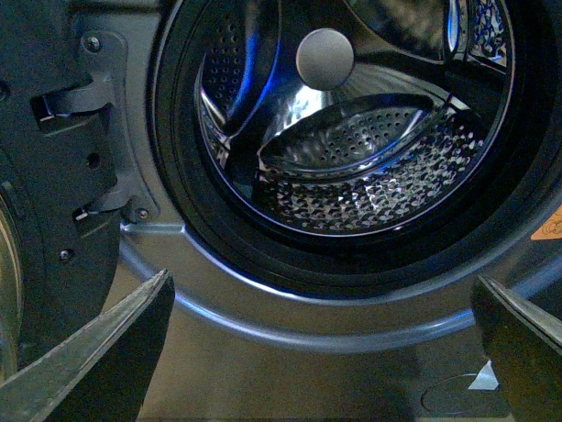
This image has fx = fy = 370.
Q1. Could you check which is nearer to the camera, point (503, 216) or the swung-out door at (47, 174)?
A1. swung-out door at (47, 174)

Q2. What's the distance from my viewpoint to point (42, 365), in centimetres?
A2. 6.4

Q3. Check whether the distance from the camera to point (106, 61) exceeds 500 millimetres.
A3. No.

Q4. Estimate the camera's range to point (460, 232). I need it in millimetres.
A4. 406

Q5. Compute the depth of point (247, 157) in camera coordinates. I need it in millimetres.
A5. 782

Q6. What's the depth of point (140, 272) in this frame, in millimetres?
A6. 379

